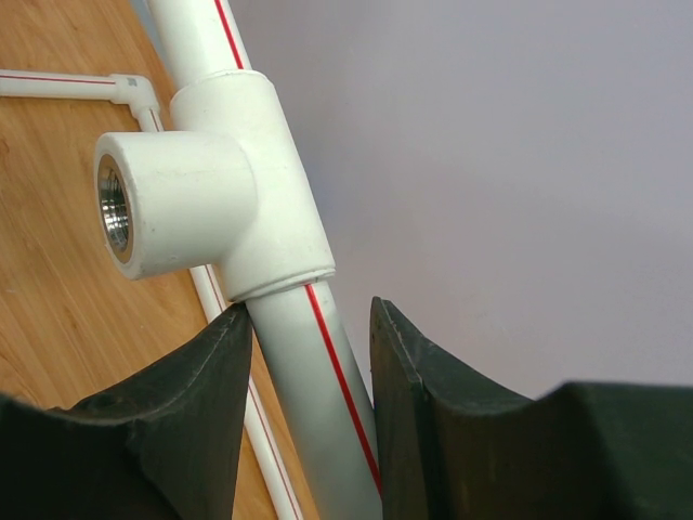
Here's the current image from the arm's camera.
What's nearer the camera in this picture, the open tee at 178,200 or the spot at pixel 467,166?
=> The open tee at 178,200
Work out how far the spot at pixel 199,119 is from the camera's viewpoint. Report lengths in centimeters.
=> Approximately 12.5 centimeters
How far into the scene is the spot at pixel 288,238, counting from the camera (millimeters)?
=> Approximately 122 millimeters
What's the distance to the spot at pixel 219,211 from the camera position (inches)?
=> Approximately 4.5 inches
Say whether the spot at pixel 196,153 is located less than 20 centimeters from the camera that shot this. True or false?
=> True
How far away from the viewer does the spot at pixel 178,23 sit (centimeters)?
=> Approximately 13.1 centimeters
